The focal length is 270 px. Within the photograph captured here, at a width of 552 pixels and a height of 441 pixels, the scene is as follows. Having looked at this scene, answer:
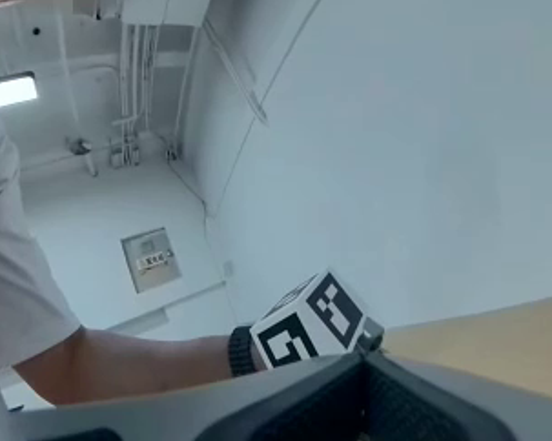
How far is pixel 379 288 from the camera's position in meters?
1.07

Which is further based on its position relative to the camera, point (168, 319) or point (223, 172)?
point (168, 319)

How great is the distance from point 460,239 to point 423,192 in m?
0.19

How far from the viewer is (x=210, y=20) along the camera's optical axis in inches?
72.63

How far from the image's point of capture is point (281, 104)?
4.536ft

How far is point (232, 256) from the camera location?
265.0 centimetres

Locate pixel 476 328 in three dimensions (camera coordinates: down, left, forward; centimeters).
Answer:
(32.7, -56.6, 62.5)

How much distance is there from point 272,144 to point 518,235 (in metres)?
1.29

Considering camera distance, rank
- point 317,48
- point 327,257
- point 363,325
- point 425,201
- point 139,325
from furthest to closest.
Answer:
point 139,325 > point 327,257 > point 317,48 > point 425,201 > point 363,325

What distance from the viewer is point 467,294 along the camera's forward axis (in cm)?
71.9

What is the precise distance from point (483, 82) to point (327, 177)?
0.75 m

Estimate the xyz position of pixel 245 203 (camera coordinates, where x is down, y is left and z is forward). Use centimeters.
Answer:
(-12.6, 22.7, 206.5)

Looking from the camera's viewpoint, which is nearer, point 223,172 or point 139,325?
point 223,172

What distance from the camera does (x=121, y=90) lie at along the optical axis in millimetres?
2209

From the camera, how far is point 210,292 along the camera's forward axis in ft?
9.53

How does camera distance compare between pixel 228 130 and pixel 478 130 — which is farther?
pixel 228 130

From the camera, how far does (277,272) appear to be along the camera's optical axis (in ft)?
6.16

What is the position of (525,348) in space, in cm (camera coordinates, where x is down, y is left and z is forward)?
(29.3, -52.5, 40.4)

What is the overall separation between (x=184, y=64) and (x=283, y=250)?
1812 mm

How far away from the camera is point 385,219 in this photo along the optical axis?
3.155ft

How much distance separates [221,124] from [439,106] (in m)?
1.77

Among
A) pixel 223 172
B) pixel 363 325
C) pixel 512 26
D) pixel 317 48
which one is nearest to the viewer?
pixel 363 325

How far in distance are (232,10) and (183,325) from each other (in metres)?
2.71
